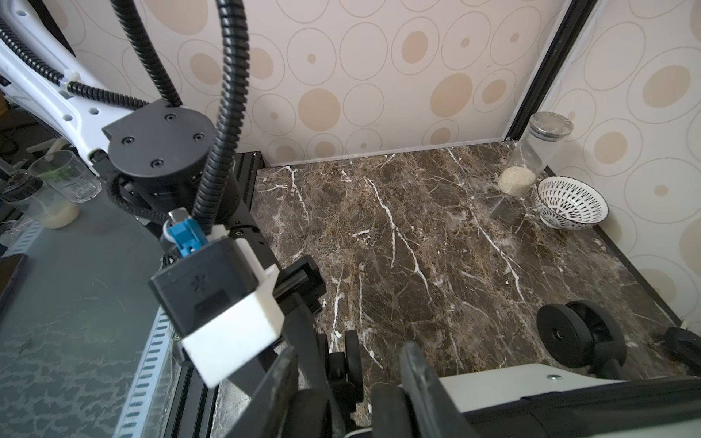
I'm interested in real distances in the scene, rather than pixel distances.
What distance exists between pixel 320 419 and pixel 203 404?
39.9 cm

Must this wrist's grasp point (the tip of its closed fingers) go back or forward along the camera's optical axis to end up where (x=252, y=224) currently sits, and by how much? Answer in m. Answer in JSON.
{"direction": "forward", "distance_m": 0.124}

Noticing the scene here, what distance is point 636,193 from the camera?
45.2 centimetres

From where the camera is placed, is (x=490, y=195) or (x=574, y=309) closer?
(x=574, y=309)

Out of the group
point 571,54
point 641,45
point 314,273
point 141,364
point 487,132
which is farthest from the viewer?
point 487,132

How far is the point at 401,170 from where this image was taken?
0.609 meters

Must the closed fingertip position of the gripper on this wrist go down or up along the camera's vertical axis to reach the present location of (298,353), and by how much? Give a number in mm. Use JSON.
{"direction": "down", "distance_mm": 30}

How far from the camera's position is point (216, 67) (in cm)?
51.3

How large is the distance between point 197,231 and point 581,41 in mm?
773

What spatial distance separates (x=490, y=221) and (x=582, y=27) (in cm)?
42.1

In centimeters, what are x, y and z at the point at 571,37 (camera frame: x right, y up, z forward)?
(47.1, 35.6, 51.9)

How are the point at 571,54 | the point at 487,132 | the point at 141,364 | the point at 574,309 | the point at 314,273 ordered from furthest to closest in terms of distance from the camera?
the point at 487,132
the point at 571,54
the point at 141,364
the point at 574,309
the point at 314,273

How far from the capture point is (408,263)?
461mm

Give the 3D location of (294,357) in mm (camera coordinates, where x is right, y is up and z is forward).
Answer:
(-20, -47, 88)

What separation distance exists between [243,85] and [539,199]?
0.545m

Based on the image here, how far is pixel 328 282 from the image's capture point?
44.6 cm

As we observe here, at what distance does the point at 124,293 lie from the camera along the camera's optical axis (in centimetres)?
44.8

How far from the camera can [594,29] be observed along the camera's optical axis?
1.608ft

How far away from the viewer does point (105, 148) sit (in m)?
0.192

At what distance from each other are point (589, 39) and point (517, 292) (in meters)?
0.509

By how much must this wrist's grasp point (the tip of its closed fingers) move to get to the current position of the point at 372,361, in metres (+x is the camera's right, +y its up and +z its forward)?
(0.034, -0.151, 0.274)

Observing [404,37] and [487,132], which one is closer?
[404,37]

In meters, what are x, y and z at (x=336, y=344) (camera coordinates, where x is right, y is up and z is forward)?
(-0.020, -0.186, 0.384)

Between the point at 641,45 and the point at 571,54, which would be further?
the point at 571,54

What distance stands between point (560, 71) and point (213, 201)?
2.554ft

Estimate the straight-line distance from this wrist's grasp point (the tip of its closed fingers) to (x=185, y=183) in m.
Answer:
0.131

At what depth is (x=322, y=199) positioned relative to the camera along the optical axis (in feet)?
1.854
